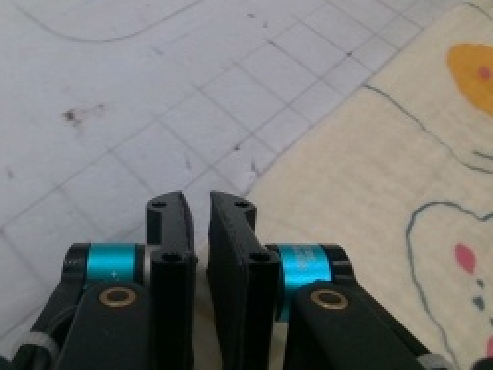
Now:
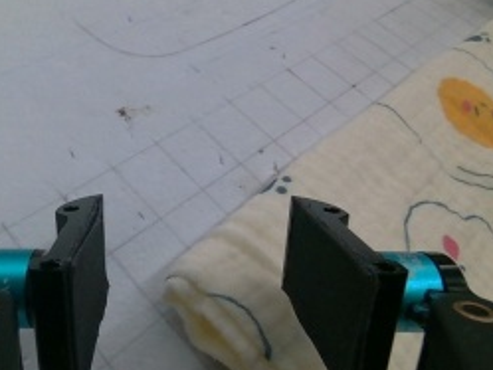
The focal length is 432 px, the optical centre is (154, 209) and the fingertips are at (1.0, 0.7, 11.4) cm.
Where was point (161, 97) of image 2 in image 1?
[117, 92]
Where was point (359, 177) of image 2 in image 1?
[345, 185]
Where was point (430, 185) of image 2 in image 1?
[437, 180]
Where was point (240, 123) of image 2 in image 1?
[212, 115]
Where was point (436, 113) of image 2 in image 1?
[445, 87]
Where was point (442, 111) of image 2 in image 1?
[453, 83]
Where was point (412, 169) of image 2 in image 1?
[413, 164]
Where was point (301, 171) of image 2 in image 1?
[285, 171]
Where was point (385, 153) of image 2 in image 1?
[376, 150]
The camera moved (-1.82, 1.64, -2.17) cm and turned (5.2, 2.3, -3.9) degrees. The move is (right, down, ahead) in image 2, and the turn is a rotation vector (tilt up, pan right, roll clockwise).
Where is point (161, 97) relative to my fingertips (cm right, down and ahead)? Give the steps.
Same point in image 1: (117, 92)
Lens distortion: small
Corrected for the turn = (117, 92) rotated by (-5.2, -2.3, 3.9) degrees = (107, 130)
Parallax in x = 107 - 161 = -54 px
Pixels from centre = 107 - 154 = -47 px
Depth = (focal length × move right - pixels from centre × move ahead) / parallax = (432 × (-1.82) - (-47) × (-2.17)) / (-54) = (-786.24 - 101.99) / (-54) = -888.23 / (-54) = 16.4 cm
Right of the camera = (x - centre x) × depth / focal length = (161 - 154) × 16.4 / 432 = 0.3 cm
Down from the camera = (y - centre y) × depth / focal length = (97 - 209) × 16.4 / 432 = -4.3 cm
Offset = (right, down, depth) - fingertips = (0.3, -4.3, 16.4) - (1.0, 0.7, 11.4) = (-0.7, -5.0, 5.0) cm
Would the fingertips close on that exact spot? no
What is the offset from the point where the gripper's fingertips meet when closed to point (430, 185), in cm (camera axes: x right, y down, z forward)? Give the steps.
Same point in image 1: (437, 180)
Lens distortion: small
Corrected for the turn = (437, 180) rotated by (-5.2, -2.3, 3.9) degrees = (413, 238)
Parallax in y = 238 - 185 = 53 px
Pixels from centre = 238 - 209 = 29 px
Depth = (focal length × move down - pixels from centre × move ahead) / parallax = (432 × 1.64 - 29 × (-2.17)) / 53 = (708.48 - (-62.93)) / 53 = 771.41 / 53 = 14.6 cm
Right of the camera = (x - centre x) × depth / focal length = (430 - 154) × 14.6 / 432 = 9.3 cm
Down from the camera = (y - centre y) × depth / focal length = (185 - 209) × 14.6 / 432 = -0.8 cm
Offset = (right, down, depth) - fingertips = (9.3, -0.8, 14.6) - (1.0, 0.7, 11.4) = (8.3, -1.5, 3.2) cm
Would the fingertips close on that exact spot? no
